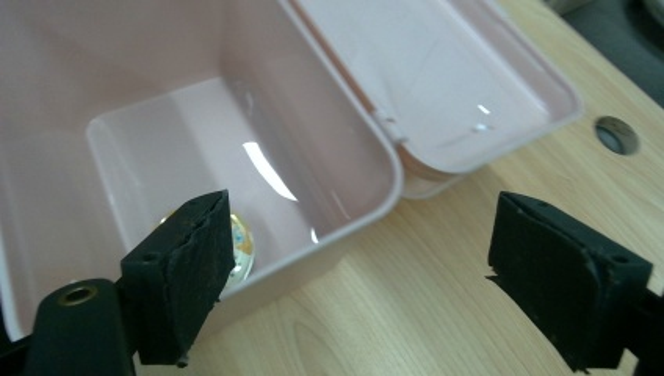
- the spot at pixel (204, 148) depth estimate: 28.1 cm
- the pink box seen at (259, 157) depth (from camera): 28.4 cm
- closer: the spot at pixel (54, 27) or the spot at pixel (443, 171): the spot at pixel (443, 171)
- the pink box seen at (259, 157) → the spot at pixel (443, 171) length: 16.6 cm
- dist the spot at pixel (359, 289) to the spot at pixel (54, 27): 27.5 cm
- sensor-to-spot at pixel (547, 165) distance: 32.7 cm
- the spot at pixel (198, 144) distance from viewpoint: 28.2 cm
